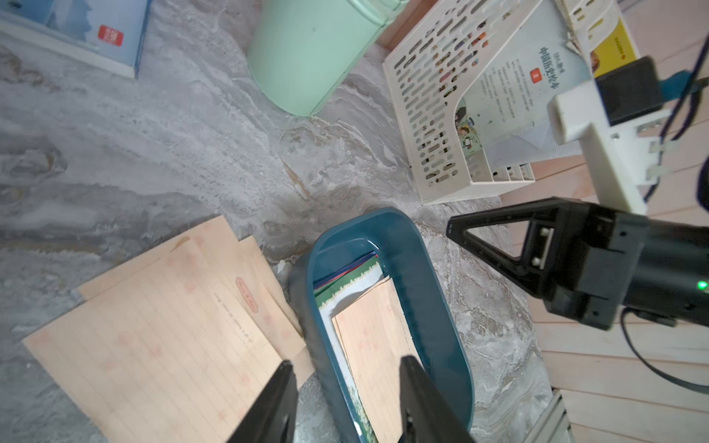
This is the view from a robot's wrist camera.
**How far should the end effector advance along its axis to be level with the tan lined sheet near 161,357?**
5.8 centimeters

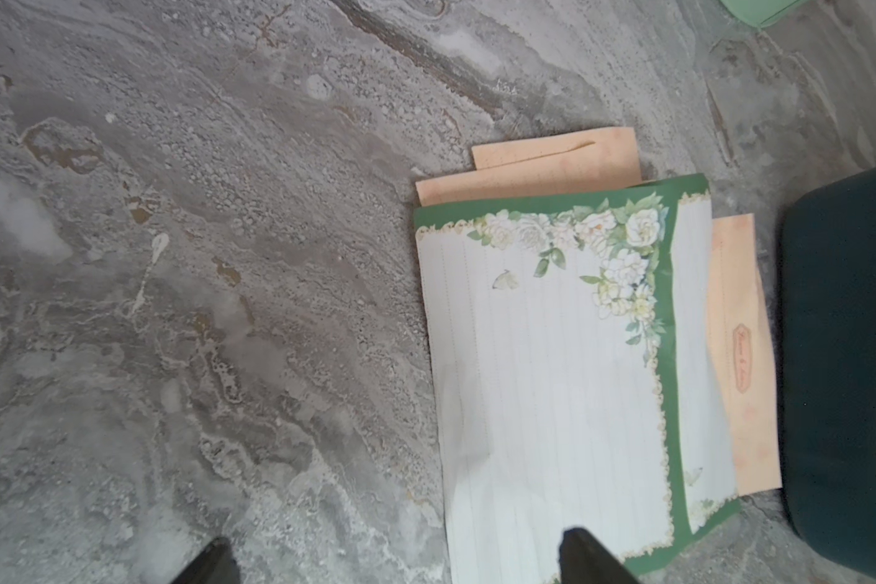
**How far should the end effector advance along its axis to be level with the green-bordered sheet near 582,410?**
8.5 centimeters

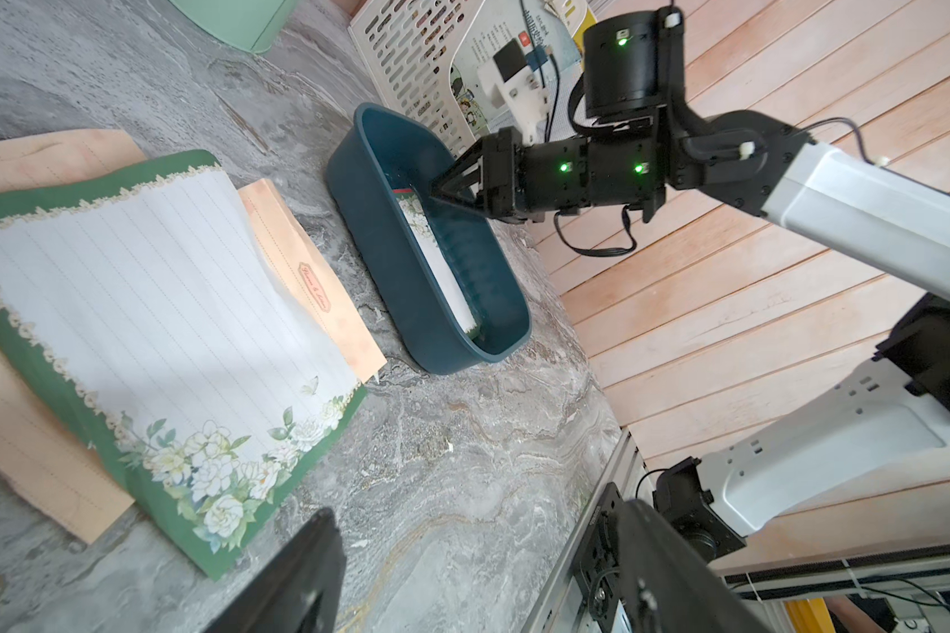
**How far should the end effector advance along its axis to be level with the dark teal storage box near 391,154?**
35.9 centimeters

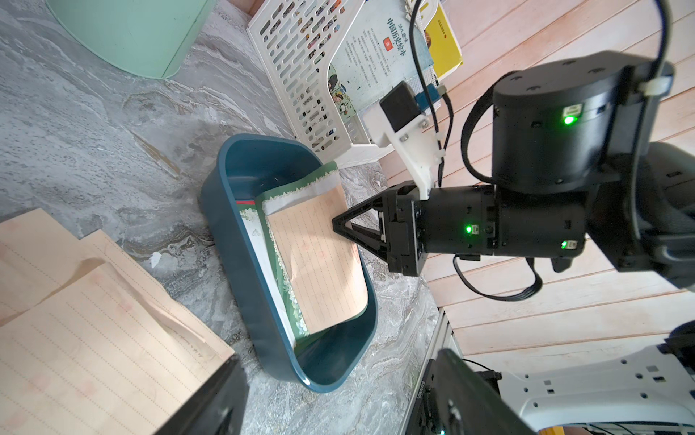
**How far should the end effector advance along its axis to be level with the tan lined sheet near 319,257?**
14.7 centimeters

